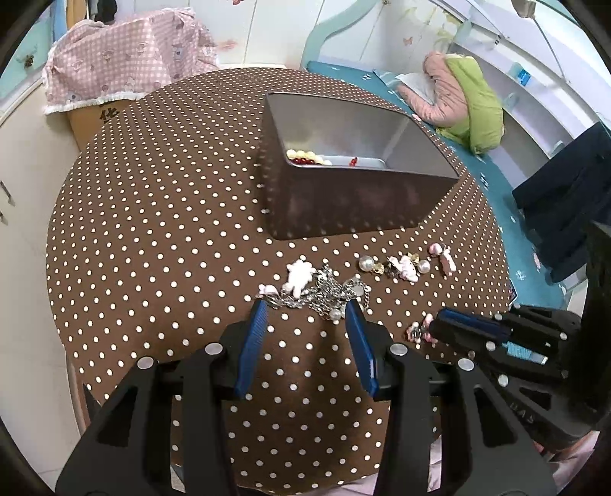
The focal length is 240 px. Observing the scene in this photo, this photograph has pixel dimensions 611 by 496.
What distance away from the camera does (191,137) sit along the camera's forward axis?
0.205 m

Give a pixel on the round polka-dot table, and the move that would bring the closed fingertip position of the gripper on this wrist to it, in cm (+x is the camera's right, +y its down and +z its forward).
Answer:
(153, 237), offset (-11.0, -4.1, 1.3)

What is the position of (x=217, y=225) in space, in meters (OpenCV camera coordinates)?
(-0.064, -0.015, 0.161)

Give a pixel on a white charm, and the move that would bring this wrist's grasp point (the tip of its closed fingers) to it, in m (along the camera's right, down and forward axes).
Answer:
[299, 277], offset (-0.003, -0.015, 0.017)

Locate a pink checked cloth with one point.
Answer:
(126, 69)

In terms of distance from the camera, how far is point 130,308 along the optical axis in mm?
115

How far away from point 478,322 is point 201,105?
0.362 meters

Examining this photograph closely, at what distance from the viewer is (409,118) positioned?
19.2 centimetres

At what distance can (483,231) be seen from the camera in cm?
24.0

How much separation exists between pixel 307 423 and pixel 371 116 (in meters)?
0.246

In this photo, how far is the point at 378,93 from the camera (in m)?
1.137

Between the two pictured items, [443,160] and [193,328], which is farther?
[443,160]

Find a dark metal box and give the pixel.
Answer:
(355, 168)

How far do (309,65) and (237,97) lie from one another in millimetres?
1311

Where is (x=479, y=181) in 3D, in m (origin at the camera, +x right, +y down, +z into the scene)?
(0.883, -0.329, 0.918)

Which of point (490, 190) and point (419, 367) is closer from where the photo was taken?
point (419, 367)

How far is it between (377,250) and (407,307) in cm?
5.1

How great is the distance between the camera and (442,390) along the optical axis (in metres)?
0.059

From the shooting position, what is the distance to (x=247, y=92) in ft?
0.913

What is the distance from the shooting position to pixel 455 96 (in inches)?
34.67

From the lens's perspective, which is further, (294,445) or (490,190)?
(490,190)
